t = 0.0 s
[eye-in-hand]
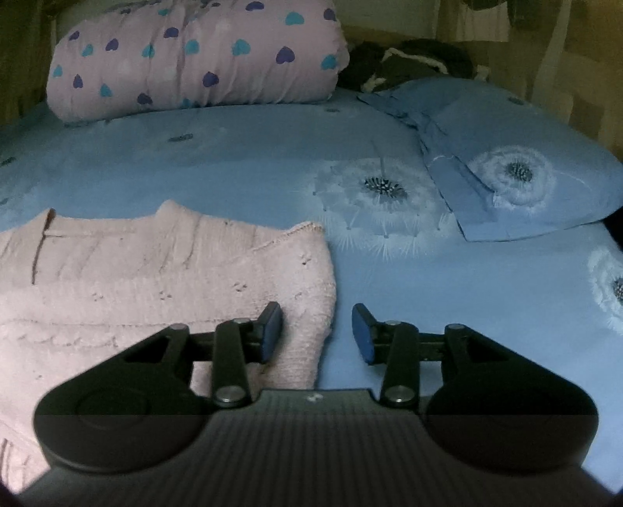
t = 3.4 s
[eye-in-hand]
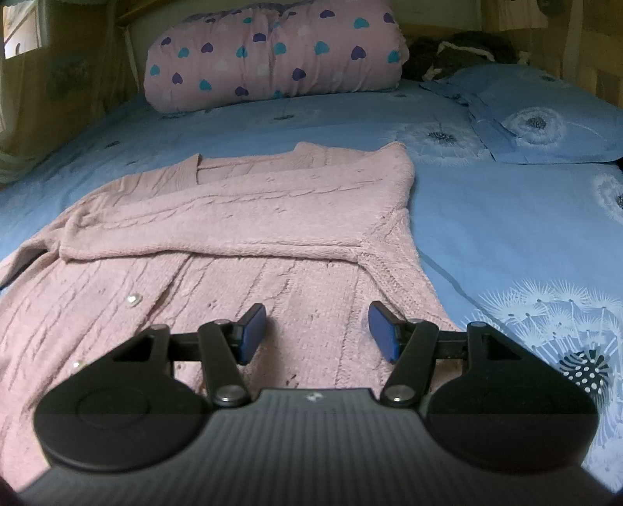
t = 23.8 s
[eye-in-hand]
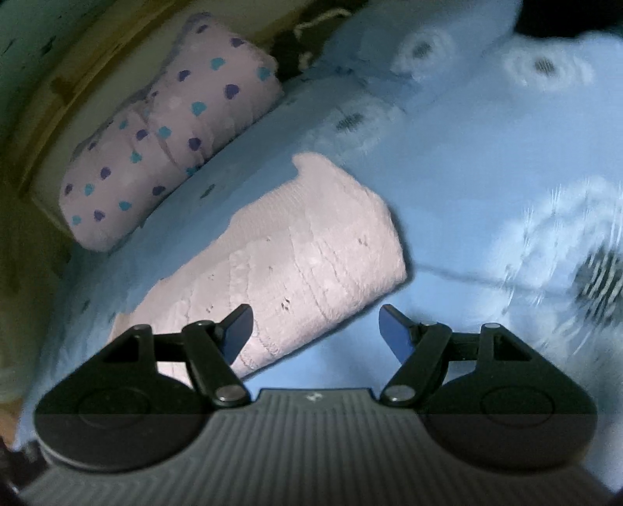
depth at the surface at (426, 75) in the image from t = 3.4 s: 91.0 cm.
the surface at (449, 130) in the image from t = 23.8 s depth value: 26.4 cm.
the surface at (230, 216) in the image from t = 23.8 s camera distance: 42.4 cm.
